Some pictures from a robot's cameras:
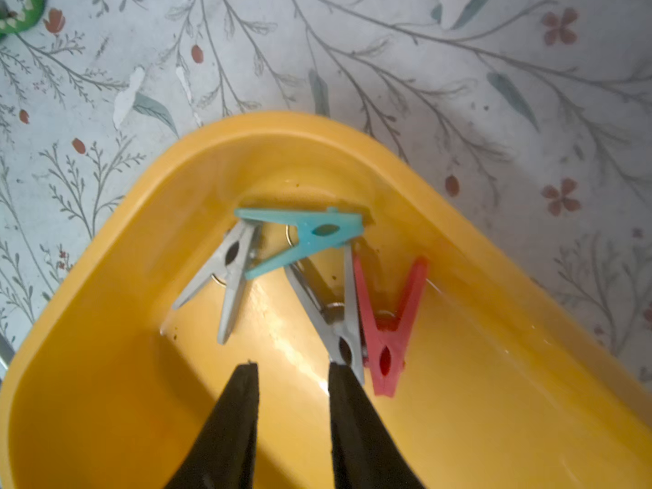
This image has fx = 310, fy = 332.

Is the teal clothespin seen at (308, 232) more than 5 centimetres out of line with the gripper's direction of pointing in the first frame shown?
No.
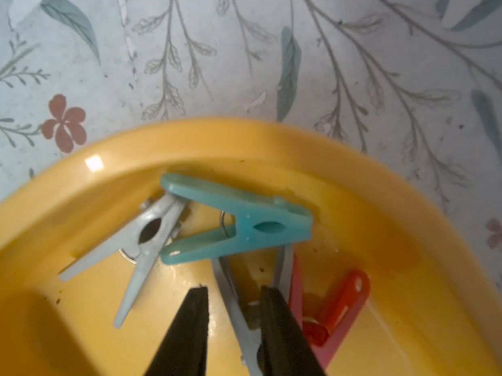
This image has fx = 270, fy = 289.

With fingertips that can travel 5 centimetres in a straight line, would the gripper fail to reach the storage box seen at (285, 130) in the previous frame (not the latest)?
Yes.
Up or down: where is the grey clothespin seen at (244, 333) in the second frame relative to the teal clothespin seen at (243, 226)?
down
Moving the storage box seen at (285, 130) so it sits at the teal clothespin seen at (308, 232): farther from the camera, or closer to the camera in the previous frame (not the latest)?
farther
